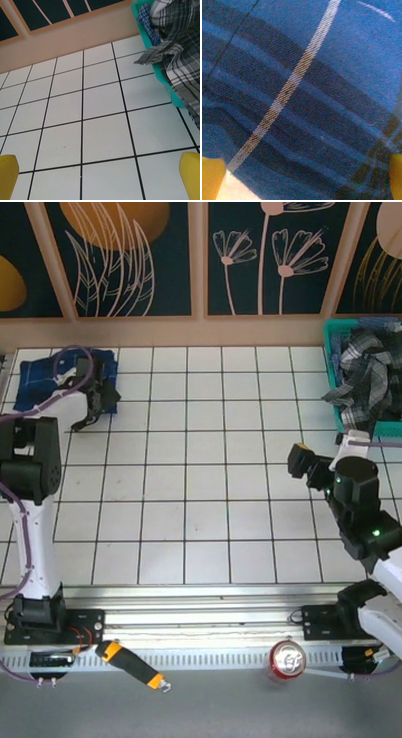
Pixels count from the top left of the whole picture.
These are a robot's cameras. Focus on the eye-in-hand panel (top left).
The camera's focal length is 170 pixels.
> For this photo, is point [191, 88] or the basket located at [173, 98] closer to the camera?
Between point [191, 88] and the basket located at [173, 98], the lens is nearest to point [191, 88].
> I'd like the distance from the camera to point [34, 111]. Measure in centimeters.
The camera sees point [34, 111] at a depth of 43.0cm.
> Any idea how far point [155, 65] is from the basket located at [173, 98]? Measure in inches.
The direct distance between point [155, 65] and the basket located at [173, 98] works out to 3.3in.
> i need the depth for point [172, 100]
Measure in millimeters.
In this image, the depth of point [172, 100] is roughly 322mm.
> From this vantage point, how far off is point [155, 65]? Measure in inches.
Point [155, 65] sits 10.4in from the camera.
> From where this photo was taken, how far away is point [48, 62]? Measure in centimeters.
The distance between the lens and point [48, 62] is 57.7cm.
